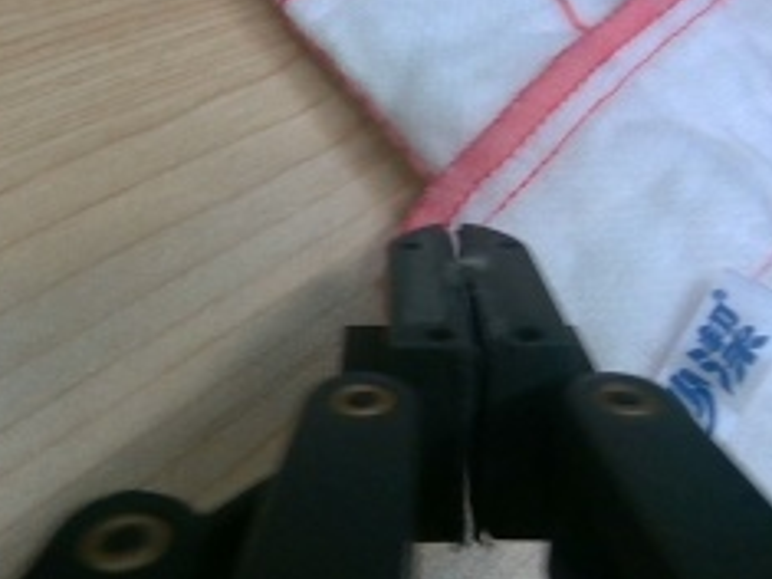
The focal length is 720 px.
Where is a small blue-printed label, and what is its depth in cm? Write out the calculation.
Pixel: (744, 320)
Opposite edges: (687, 325), (764, 374)
Apparent span = √((764 − 687)² + (374 − 325)²) = 91 px
Actual span ≈ 1.2 cm
Depth = focal length × actual span ÷ apparent span = 720 × 1.2 ÷ 91 = 9.5 cm
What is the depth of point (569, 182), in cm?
10.1
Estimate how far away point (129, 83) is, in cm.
12.4
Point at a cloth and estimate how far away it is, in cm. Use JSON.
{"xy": [589, 54], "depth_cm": 11.2}
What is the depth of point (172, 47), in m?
0.130
